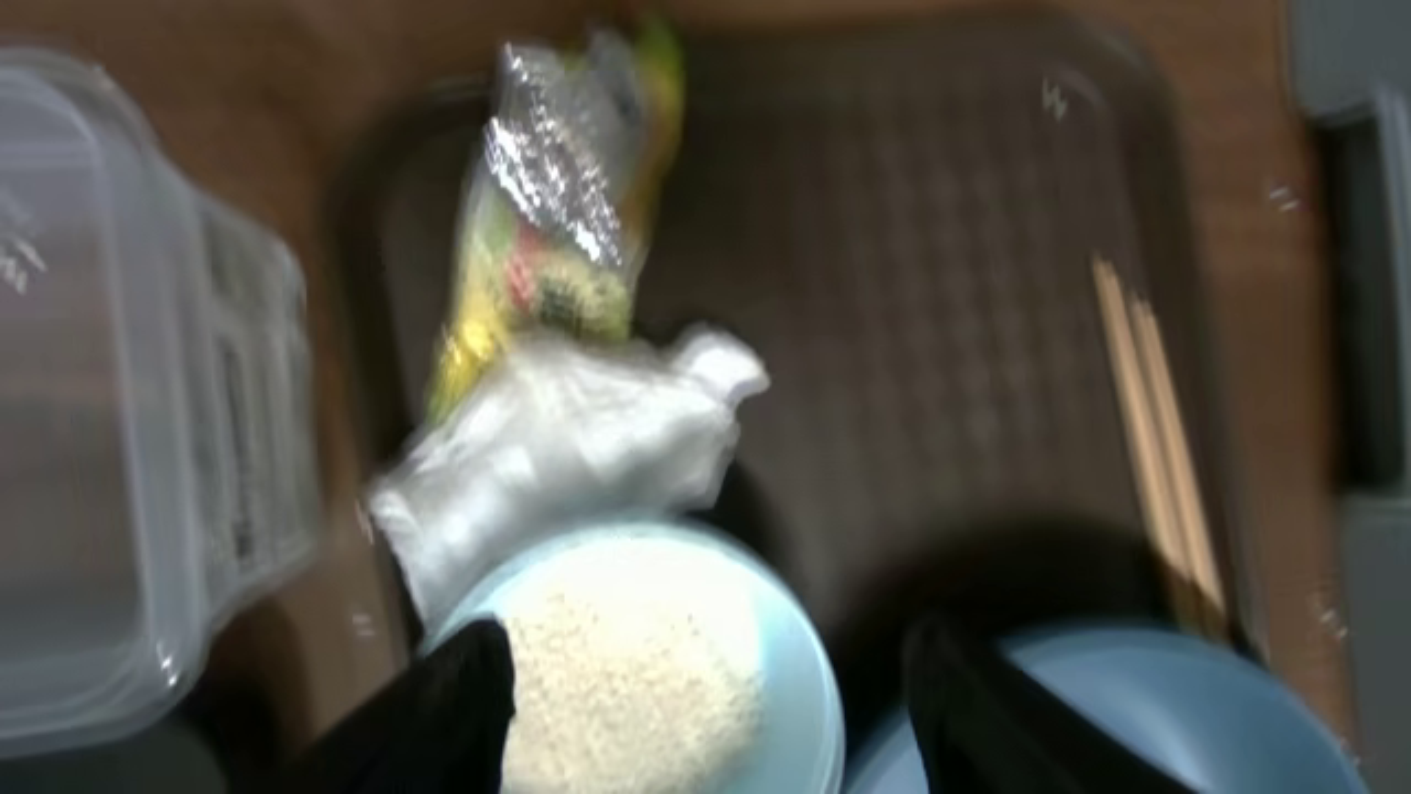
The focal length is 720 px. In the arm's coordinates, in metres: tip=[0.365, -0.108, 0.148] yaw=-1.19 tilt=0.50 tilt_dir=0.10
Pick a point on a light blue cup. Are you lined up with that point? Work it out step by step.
Light blue cup: pixel (796, 759)
Spot straight below the gripper: (649, 529)
Offset right in the picture ≈ 0.046 m
Offset up in the picture ≈ -0.072 m
Picture right, in the arm's axes = (cos(yaw), sin(yaw)) = (cos(-1.19), sin(-1.19)) = (0.372, -0.928)
Picture up, in the arm's axes = (-sin(yaw), cos(yaw)) = (0.928, 0.372)
Move = offset right · picture right + offset up · picture up = 0.046 · (0.372, -0.928) + (-0.072) · (0.928, 0.372) = (-0.050, -0.069) m
New position = tip + move = (0.365, -0.108) + (-0.050, -0.069) = (0.315, -0.177) m
Length of the move = √((-0.050)² + (-0.069)²) = 0.085 m
Lined up (within 0.02 m)? 0.085 ≥ 0.02, so no
